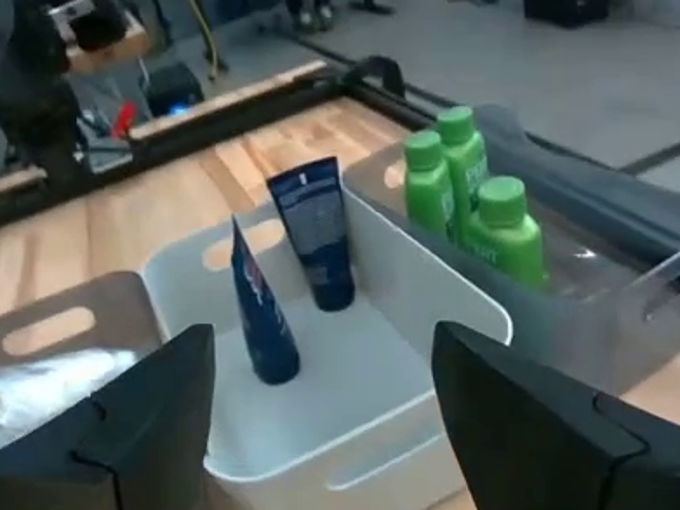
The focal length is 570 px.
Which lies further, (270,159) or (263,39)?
(263,39)

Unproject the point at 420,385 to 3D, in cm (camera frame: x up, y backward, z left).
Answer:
(-7.3, -32.4, -4.4)

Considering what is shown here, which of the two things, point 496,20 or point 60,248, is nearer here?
point 60,248

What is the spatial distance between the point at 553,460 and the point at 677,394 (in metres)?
0.262

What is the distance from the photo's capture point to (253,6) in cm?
394.1

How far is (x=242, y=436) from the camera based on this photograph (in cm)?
31.7

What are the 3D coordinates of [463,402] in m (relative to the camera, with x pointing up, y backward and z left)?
(-0.024, -0.094, -0.020)

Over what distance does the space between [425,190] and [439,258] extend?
0.233ft

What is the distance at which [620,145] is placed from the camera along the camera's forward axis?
86.02 inches

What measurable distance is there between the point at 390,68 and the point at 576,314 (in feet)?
1.773

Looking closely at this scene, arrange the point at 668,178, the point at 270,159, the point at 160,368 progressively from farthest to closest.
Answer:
1. the point at 668,178
2. the point at 270,159
3. the point at 160,368

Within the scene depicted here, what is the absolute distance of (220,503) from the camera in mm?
285

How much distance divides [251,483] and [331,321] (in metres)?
0.185

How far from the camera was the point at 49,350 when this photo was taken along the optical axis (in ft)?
1.093

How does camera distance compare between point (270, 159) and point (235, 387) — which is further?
point (270, 159)

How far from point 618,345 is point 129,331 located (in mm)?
264

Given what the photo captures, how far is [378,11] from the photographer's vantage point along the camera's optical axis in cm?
450.8

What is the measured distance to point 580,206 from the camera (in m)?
0.418

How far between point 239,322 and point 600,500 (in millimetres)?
336

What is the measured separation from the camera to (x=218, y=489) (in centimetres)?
29.2

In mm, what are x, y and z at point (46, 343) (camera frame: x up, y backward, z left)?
(-54, -330, 180)

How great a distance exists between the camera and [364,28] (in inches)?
165.03

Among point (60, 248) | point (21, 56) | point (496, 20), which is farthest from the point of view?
point (496, 20)
